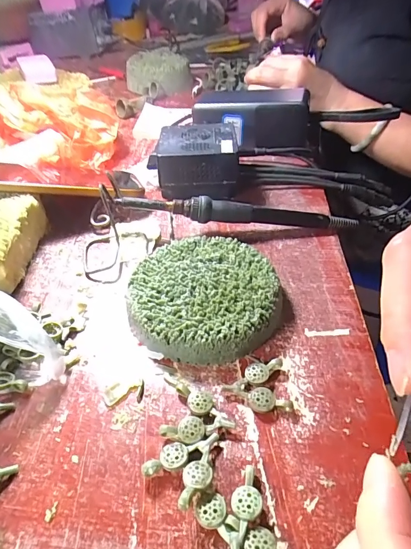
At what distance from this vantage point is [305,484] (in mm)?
176

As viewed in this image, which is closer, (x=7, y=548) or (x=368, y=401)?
(x=7, y=548)

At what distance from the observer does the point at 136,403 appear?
21.0 cm

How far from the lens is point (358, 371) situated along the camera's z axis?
0.720ft

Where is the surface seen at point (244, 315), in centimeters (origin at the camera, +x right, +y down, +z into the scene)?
(2.4, 2.5, 22.9)

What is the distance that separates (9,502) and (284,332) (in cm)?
17.5

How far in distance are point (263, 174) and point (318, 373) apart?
23.4 cm

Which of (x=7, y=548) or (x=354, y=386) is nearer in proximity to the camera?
(x=7, y=548)

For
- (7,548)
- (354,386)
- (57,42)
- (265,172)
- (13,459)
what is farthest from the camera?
(57,42)

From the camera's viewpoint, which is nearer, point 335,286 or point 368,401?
point 368,401

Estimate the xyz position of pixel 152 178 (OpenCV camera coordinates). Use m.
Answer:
(-0.057, -0.103, 0.394)

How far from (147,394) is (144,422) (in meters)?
0.017

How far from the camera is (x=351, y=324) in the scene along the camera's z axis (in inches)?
9.70

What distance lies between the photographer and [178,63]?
60.7cm

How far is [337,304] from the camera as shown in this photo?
0.854 ft

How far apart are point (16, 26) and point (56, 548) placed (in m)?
0.979

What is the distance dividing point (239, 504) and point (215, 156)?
274 mm

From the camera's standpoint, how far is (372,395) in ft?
0.684

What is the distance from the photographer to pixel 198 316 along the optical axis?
22.7 cm

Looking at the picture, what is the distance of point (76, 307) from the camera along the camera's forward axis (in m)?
0.263

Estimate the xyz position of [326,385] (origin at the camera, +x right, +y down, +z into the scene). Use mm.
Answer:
(71, 64, 214)

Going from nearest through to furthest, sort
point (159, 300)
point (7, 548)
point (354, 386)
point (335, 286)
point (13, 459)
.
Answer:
point (7, 548)
point (13, 459)
point (354, 386)
point (159, 300)
point (335, 286)

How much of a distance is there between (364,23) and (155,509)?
0.562 metres
